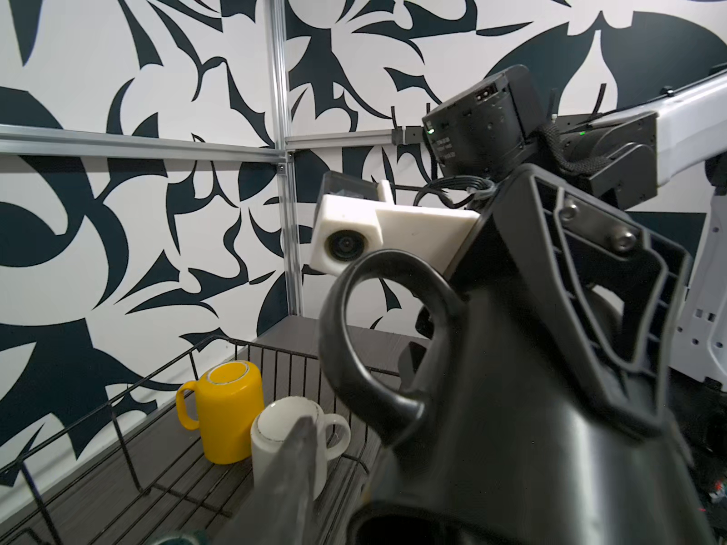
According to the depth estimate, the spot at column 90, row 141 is 415 mm from the camera.
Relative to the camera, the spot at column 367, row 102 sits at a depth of 699 mm.
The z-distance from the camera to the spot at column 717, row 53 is 476 mm.
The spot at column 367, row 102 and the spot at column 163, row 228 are 500 mm apart.
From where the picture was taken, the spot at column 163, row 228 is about 558 mm away.
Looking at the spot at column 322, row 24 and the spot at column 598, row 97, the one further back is the spot at column 322, row 24.
